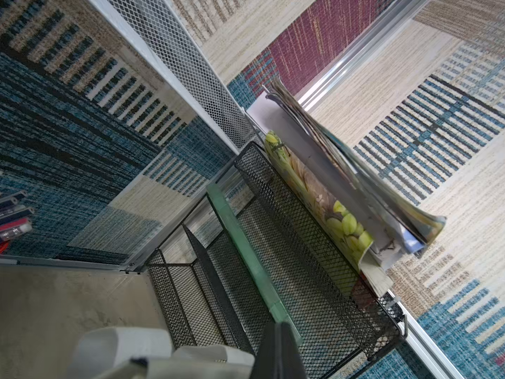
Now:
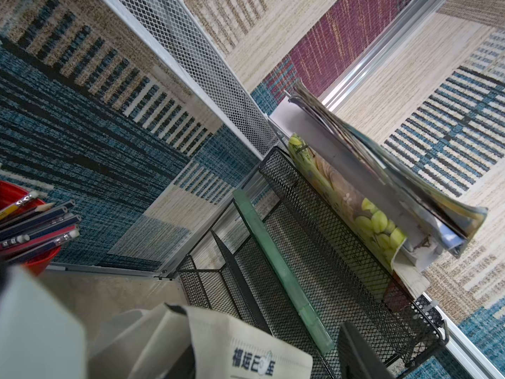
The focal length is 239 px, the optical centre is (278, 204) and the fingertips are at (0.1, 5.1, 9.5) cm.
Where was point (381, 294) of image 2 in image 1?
[349, 291]
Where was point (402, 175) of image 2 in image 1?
[372, 181]
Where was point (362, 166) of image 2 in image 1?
[335, 169]
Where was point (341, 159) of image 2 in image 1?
[316, 160]
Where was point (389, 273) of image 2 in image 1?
[357, 272]
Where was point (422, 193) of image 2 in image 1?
[389, 200]
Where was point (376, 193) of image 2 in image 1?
[348, 196]
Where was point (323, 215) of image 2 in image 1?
[297, 213]
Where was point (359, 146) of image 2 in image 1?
[333, 150]
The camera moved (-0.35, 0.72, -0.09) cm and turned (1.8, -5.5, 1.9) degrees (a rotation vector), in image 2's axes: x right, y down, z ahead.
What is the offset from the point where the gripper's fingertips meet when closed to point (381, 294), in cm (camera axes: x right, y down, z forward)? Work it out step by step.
In image 1: (349, 291)
Lens distortion: small
Corrected for the turn = (349, 291) rotated by (-1.8, 5.5, -1.9) degrees = (379, 300)
Parallax in y = 300 - 294 = 6 px, too small to triangulate
Depth ≈ 31.1 cm
Right of the camera ≈ 13.4 cm
Down from the camera ≈ 10.9 cm
From the fingertips = (right, down, depth) - fingertips = (13.4, 10.9, 31.1) - (0.1, 5.1, 9.5) = (13.3, 5.8, 21.6) cm
Would closing now pinch that exact spot? no
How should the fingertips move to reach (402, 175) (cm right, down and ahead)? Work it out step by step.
In image 1: (372, 181)
Lens distortion: small
Corrected for the turn = (372, 181) rotated by (-1.8, 5.5, -1.9) degrees = (399, 184)
Parallax in y = 184 - 175 = 9 px, too small to triangulate
Depth ≈ 19.3 cm
Right of the camera = (x - centre x) · depth / focal length = (402 - 278) · 19.3 / 239 = 10.0 cm
Down from the camera = (y - centre y) · depth / focal length = (175 - 204) · 19.3 / 239 = -2.3 cm
From the fingertips = (right, down, depth) - fingertips = (10.0, -2.3, 19.3) - (0.1, 5.1, 9.5) = (9.9, -7.4, 9.8) cm
Would closing now pinch that exact spot? no
